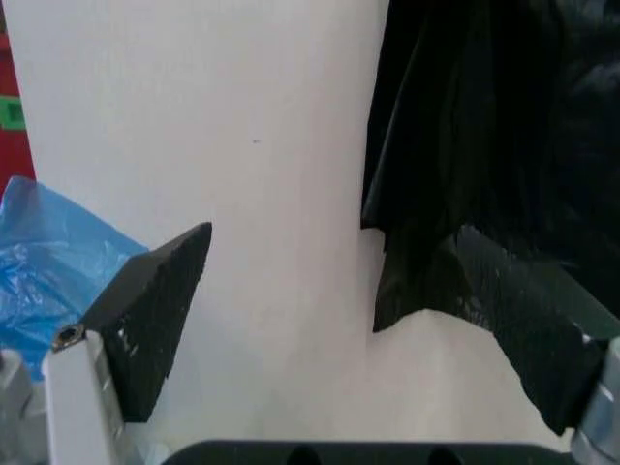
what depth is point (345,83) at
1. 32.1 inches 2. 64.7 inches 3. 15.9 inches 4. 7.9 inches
3.
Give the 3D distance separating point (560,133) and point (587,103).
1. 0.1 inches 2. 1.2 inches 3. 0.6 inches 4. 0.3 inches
2.
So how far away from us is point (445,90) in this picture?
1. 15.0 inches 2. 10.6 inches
1.
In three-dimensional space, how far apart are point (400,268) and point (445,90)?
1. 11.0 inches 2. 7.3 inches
2.
